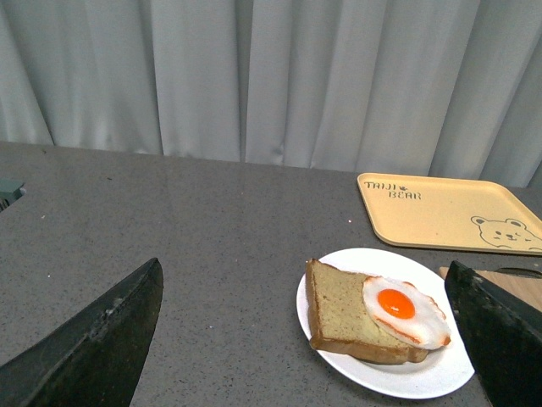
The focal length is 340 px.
* **end effector to the plate at x=423, y=376 axial:** 13 cm
* **TCP correction for the plate at x=423, y=376:** Right by 14 cm; down by 24 cm
